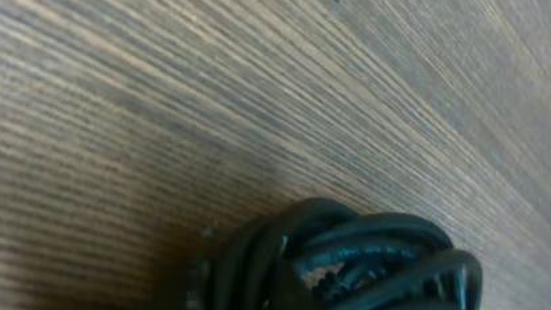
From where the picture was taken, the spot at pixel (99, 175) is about 8.8 cm away.
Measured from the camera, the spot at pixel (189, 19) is 9.8 cm away.
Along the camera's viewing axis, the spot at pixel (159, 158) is 9.6 cm out.
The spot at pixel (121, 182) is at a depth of 9.1 cm.
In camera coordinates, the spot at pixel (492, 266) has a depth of 21.4 cm.
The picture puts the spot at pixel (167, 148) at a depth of 9.8 cm.
